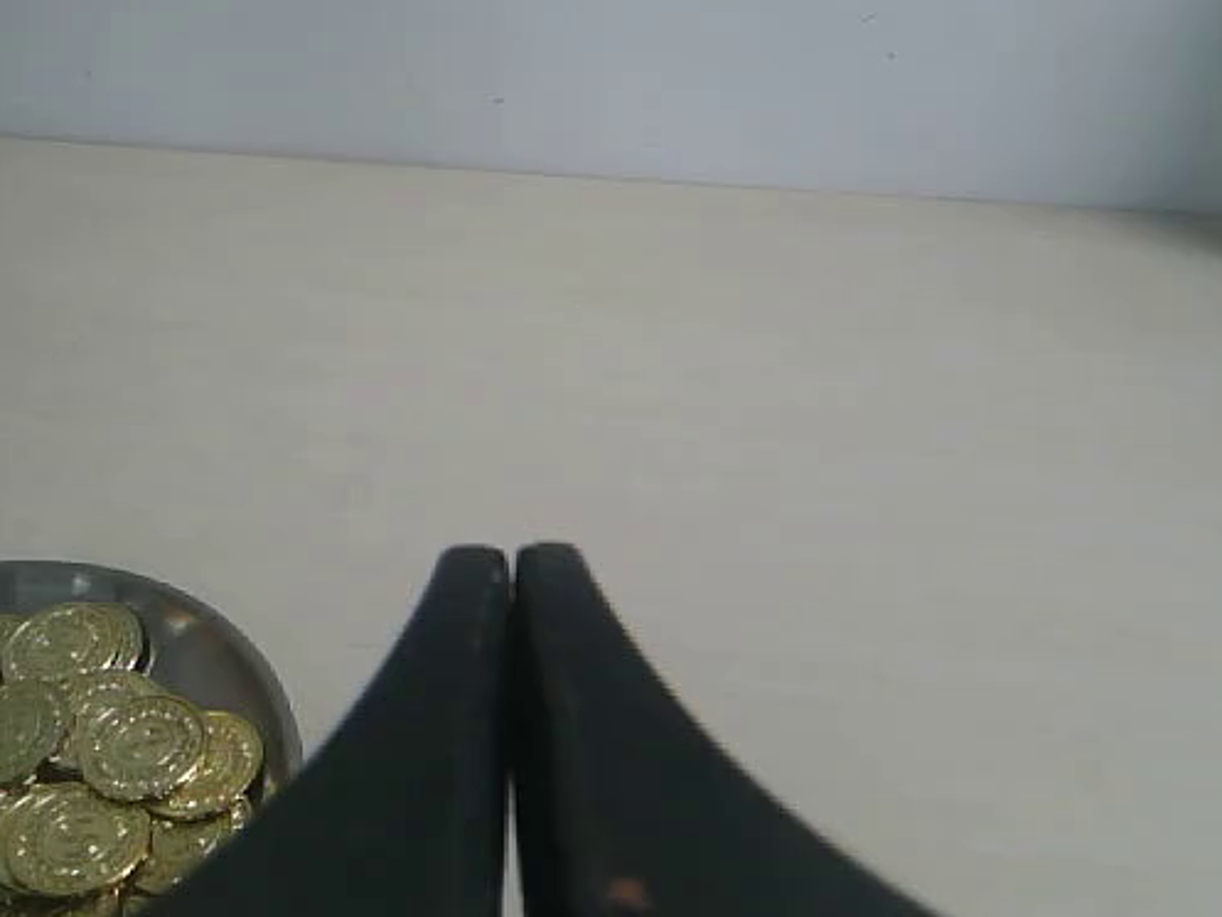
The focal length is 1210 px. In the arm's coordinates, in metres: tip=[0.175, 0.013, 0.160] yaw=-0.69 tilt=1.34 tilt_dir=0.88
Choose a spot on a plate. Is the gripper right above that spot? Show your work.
Plate: pixel (224, 647)
Where the gripper would land: below the picture
Offset right in the picture ≈ -0.087 m
Offset up in the picture ≈ 0.177 m
Picture right, in the arm's axes = (cos(yaw), sin(yaw)) = (cos(-0.69), sin(-0.69)) = (0.771, -0.637)
Picture up, in the arm's axes = (-sin(yaw), cos(yaw)) = (0.637, 0.771)
Move = offset right · picture right + offset up · picture up = -0.087 · (0.771, -0.637) + 0.177 · (0.637, 0.771) = (0.046, 0.192) m
New position = tip + move = (0.175, 0.013) + (0.046, 0.192) = (0.221, 0.205) m
Length of the move = √(0.046² + 0.192²) = 0.197 m
Lined up (within 0.02 m)? 0.197 ≥ 0.02, so no
